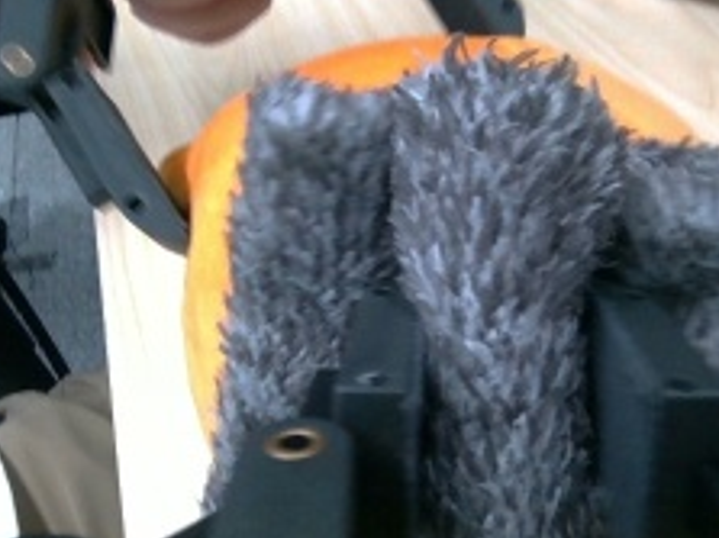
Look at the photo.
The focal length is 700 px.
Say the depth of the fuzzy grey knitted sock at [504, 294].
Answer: Estimated at 3.2 in.
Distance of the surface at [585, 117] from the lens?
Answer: 3.2 in.
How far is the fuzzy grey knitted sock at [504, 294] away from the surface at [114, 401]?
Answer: Roughly 7.7 in in a straight line.
